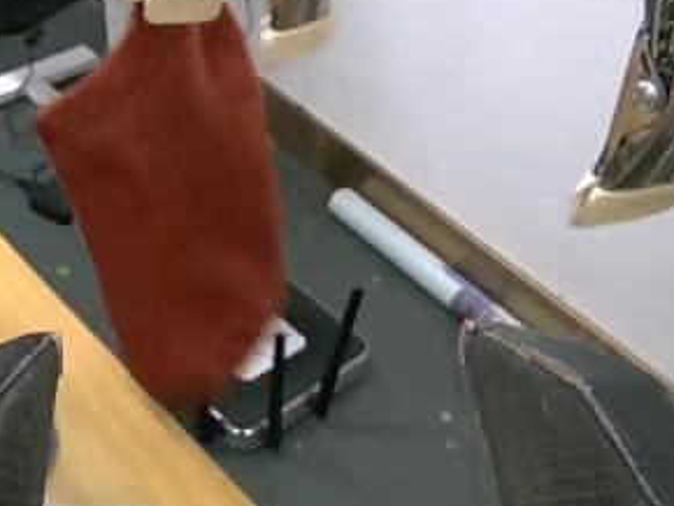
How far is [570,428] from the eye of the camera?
8.2cm

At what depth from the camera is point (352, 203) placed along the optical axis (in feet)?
4.488

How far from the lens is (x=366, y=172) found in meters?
1.380

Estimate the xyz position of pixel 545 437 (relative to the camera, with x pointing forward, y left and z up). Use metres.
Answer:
(0.088, -0.019, -0.017)

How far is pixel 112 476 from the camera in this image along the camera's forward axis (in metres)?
0.343

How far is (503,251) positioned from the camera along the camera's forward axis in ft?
4.122

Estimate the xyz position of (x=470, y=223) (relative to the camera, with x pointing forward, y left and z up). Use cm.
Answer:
(128.1, -17.7, 3.9)

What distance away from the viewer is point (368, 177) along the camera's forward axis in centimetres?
137.9

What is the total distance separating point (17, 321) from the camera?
400mm

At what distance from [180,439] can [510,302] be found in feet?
3.059

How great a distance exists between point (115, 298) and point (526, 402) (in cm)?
28.1

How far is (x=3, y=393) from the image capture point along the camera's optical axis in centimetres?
7.8

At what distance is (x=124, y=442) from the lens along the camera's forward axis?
0.355 meters

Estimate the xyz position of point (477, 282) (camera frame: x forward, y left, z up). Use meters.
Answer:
(1.274, -0.186, -0.040)
